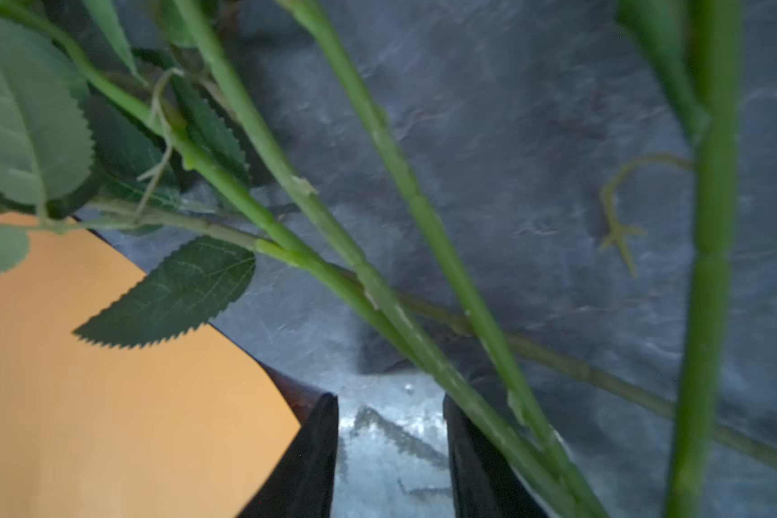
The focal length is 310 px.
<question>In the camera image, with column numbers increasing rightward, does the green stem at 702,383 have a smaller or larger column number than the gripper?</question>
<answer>larger</answer>
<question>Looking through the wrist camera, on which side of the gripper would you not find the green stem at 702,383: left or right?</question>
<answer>left</answer>
